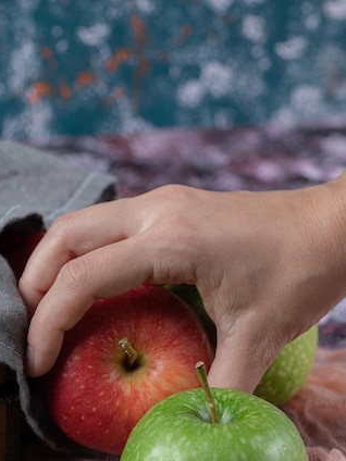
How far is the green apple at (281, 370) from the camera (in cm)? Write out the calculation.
Opposite edges: (169, 288), (318, 336)
Real span ≈ 7.0 cm
Apparent span = √((318 - 169)² + (336 - 288)²) = 157 px
Focal length ≈ 1600 px
Distance = focal length · real span / apparent span = 1600 · 7.0 / 157 = 71.3 cm
